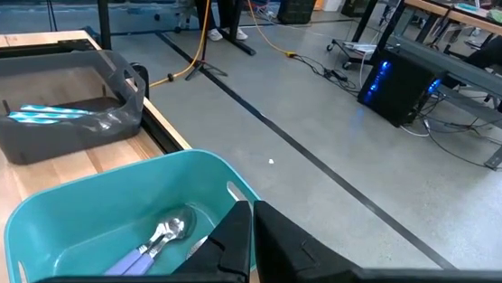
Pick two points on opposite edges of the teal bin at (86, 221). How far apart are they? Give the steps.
Actual size ≈ 20.8 cm
Edges: (7, 256), (253, 191)
Apparent size = √((253 - 7)² + (256 - 191)²) = 254 px
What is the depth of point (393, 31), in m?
2.546
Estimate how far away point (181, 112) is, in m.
2.066
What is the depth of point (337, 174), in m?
1.828
